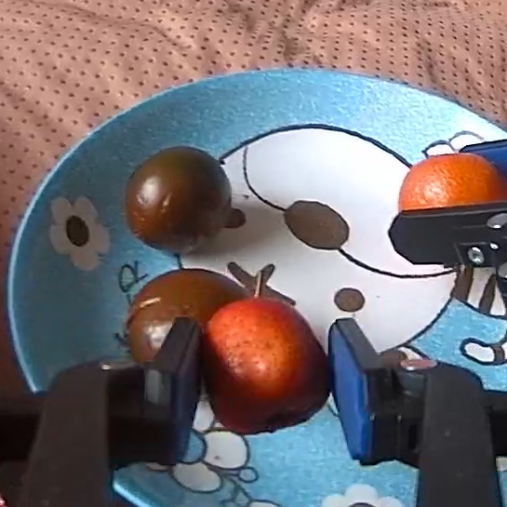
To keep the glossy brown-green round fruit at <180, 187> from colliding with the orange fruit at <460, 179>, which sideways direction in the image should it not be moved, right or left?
right
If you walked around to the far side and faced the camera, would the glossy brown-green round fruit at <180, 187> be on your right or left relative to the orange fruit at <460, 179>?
right
